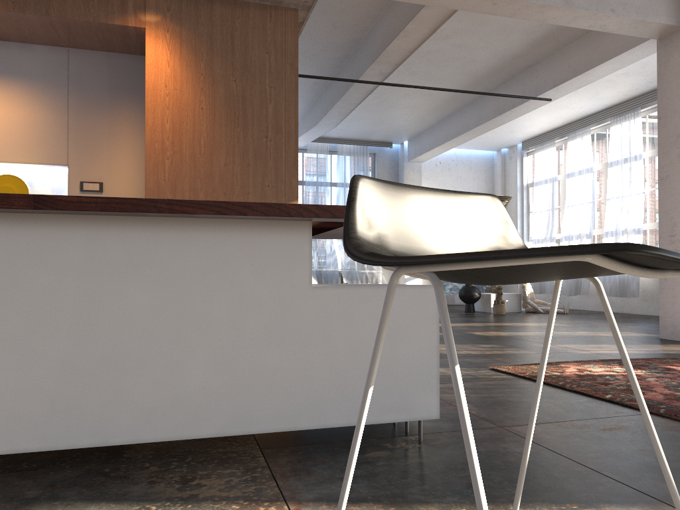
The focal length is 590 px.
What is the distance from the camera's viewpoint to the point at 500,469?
6.95ft

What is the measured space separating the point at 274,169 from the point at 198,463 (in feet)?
8.52

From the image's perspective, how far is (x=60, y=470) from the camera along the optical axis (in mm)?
2115

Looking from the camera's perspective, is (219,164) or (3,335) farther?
(219,164)

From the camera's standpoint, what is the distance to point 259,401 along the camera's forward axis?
2.21m

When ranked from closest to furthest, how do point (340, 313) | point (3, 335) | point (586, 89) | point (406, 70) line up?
point (3, 335) < point (340, 313) < point (406, 70) < point (586, 89)

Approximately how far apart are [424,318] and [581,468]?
80 centimetres

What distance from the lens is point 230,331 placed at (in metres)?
2.18

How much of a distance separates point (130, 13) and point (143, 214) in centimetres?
272

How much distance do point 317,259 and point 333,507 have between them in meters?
11.8

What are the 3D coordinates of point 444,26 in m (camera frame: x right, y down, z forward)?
(1.03, -3.15, 7.67)

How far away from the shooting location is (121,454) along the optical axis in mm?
2306

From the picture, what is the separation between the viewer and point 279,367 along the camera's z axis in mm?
2230

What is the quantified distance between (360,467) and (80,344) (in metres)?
1.07

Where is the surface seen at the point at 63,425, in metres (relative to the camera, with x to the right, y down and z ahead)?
(-1.03, 0.54, 2.00)

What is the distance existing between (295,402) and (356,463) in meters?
0.33

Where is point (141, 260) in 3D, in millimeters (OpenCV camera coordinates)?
(-793, -26, 2088)

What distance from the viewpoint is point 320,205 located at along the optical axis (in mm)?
2166

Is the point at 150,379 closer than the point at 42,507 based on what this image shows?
No

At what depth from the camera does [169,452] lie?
2.33m

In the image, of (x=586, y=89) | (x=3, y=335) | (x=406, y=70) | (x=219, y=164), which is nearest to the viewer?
(x=3, y=335)

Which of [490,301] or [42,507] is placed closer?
[42,507]

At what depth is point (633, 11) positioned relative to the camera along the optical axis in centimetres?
606
